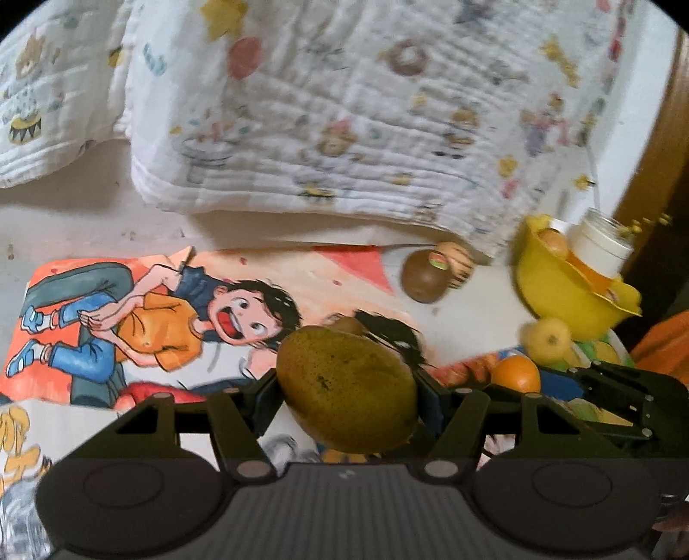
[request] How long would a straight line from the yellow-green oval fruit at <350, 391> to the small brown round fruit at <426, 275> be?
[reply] about 8.8 in
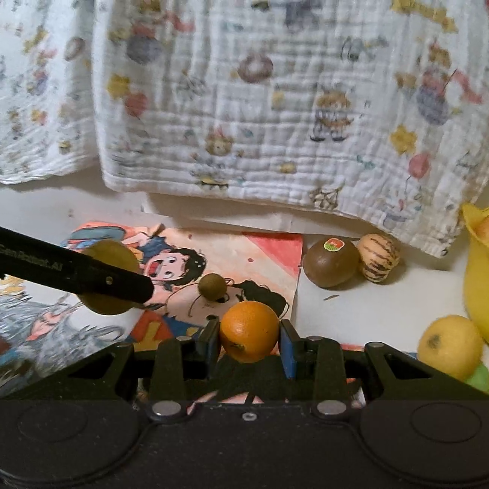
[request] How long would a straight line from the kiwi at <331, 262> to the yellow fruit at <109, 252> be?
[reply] about 8.0 in
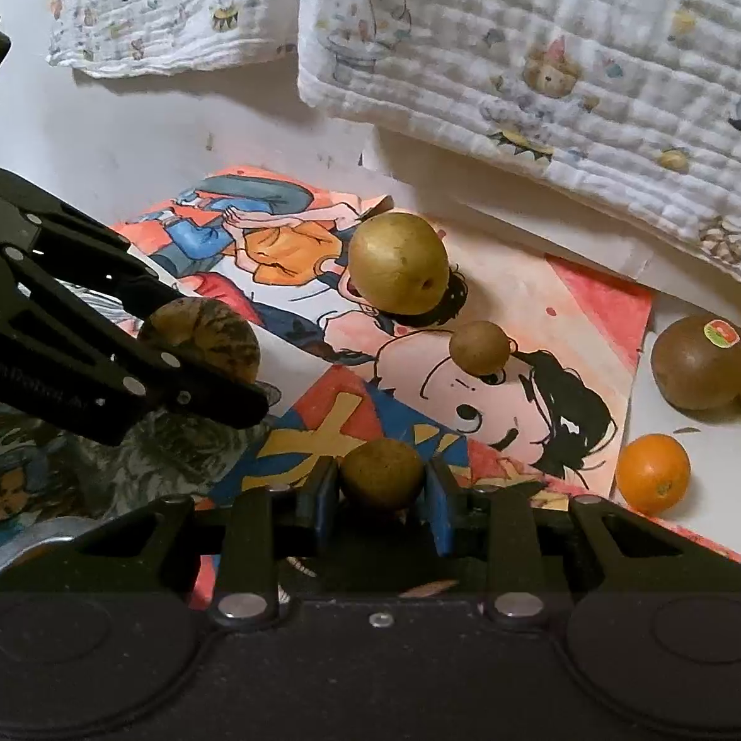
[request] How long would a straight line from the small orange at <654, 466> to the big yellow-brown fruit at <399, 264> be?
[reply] about 5.9 in
